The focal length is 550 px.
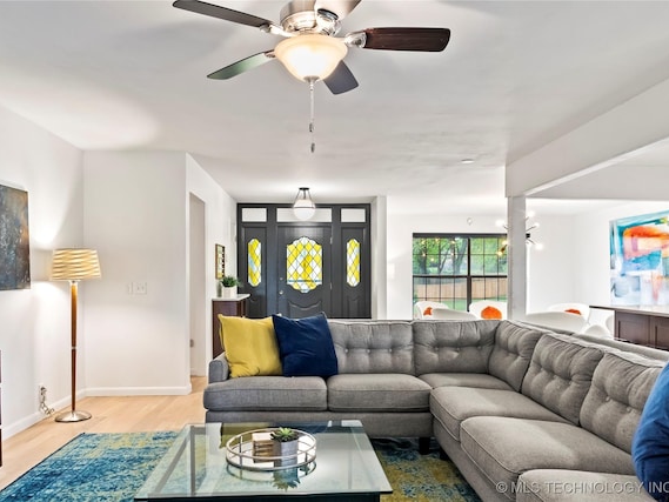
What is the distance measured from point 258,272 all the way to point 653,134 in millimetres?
7144

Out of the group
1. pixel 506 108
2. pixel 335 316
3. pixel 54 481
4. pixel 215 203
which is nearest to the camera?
pixel 54 481

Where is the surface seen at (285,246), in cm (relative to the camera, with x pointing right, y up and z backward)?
(-88, 8, -974)

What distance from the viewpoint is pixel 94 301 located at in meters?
5.31

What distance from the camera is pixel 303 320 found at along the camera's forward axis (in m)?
4.09

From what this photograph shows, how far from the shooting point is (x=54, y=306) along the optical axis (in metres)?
4.70

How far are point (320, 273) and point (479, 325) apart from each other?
18.5 feet

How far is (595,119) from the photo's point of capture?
4197 mm

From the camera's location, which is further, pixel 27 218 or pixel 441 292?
pixel 441 292

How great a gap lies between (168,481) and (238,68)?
1.81m

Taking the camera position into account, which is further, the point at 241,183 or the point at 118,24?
the point at 241,183

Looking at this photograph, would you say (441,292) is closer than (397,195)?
No

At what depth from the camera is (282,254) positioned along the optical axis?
971 centimetres

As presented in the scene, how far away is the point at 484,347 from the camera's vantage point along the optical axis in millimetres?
4175

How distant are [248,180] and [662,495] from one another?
609 cm

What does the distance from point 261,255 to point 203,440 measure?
704 centimetres

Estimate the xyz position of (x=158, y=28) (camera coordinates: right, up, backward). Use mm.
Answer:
(-845, 1064, -2616)

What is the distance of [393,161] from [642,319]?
2.83 m

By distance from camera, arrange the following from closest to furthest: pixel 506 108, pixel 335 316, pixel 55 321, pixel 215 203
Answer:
pixel 506 108
pixel 55 321
pixel 215 203
pixel 335 316

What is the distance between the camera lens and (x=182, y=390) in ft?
17.6

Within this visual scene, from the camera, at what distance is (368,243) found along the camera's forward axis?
32.0 feet

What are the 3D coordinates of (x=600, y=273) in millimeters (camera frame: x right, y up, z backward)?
(4873, -410, -10011)

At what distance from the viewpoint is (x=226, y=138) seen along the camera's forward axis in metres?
4.84
